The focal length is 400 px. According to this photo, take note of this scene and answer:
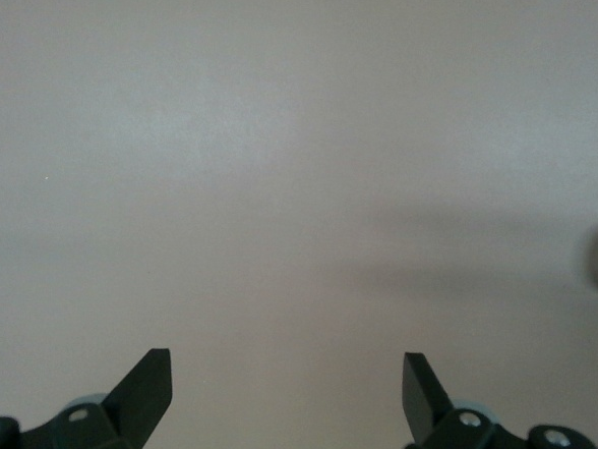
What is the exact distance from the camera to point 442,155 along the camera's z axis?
0.559 meters

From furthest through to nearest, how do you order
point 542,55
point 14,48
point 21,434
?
point 14,48 > point 542,55 > point 21,434

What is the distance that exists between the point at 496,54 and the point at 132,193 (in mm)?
560

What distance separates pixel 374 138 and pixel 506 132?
0.188 m

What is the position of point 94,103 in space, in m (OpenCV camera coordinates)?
(-0.298, -0.176, 0.581)

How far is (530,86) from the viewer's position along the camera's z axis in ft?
1.767

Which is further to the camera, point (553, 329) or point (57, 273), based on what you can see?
point (57, 273)

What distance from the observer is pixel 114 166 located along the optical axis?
0.592 meters

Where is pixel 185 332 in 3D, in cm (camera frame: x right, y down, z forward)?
(-17.7, 16.9, 62.2)

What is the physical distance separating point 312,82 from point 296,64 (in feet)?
0.112

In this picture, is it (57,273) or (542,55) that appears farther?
(57,273)

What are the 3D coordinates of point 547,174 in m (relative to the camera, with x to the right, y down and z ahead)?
(0.359, -0.072, 0.553)

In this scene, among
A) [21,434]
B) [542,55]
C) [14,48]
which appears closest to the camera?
[21,434]

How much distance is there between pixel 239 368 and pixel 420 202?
14.94 inches

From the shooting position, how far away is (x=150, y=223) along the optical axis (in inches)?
23.65

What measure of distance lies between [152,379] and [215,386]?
54.2cm

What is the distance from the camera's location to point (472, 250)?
1.887ft

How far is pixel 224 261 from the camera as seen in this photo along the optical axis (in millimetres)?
601

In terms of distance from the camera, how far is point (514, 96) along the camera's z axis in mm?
542

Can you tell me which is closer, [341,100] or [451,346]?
[341,100]

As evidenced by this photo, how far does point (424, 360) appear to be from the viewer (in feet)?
0.458

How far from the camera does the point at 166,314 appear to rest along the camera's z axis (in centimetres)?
61.9

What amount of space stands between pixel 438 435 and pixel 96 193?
610 millimetres
